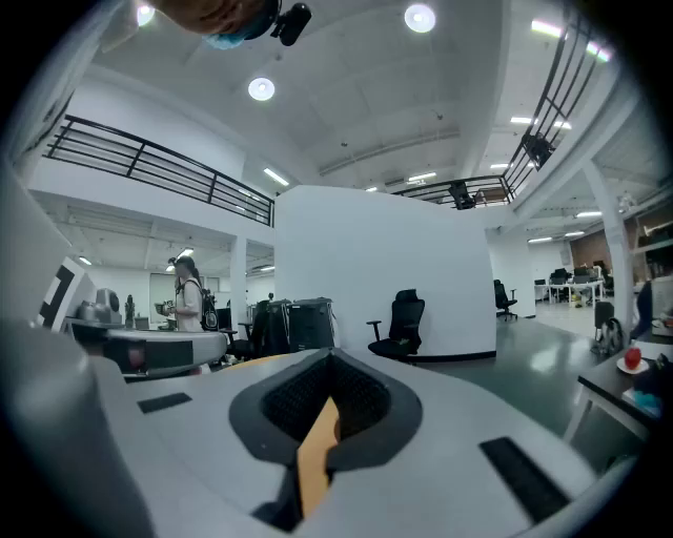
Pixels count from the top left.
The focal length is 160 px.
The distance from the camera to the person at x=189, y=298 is 108.5 centimeters.
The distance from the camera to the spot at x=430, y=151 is 423.0 centimeters.
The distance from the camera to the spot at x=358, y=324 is 234.0 centimeters.
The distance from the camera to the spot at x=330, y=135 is 387.0 centimeters.
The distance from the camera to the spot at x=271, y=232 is 321.1 centimeters.
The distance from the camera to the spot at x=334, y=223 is 266.9 centimeters.
